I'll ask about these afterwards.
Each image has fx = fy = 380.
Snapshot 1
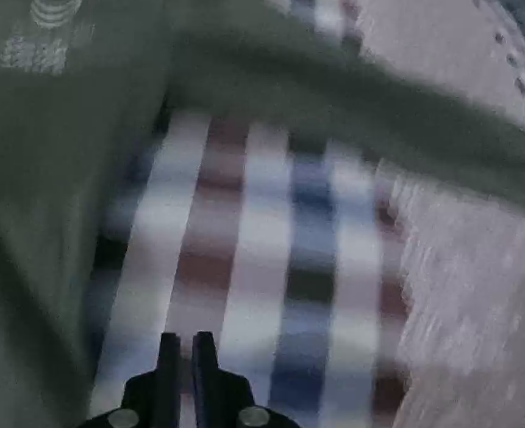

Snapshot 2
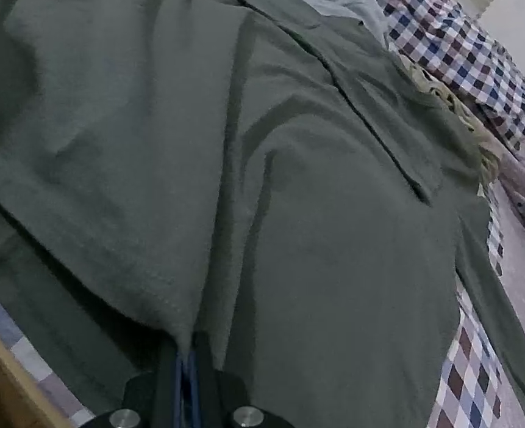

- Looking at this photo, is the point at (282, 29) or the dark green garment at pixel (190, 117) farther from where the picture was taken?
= point at (282, 29)
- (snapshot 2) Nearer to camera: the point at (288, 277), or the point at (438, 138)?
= point at (288, 277)
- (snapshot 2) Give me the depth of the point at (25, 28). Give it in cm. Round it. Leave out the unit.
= 19
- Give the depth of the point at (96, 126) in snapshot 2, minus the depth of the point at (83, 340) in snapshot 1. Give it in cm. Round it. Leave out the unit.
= 4
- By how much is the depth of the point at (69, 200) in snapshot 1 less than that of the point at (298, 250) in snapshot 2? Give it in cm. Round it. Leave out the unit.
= 4
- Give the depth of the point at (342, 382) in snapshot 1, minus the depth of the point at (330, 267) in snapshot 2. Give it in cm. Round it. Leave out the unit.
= -6
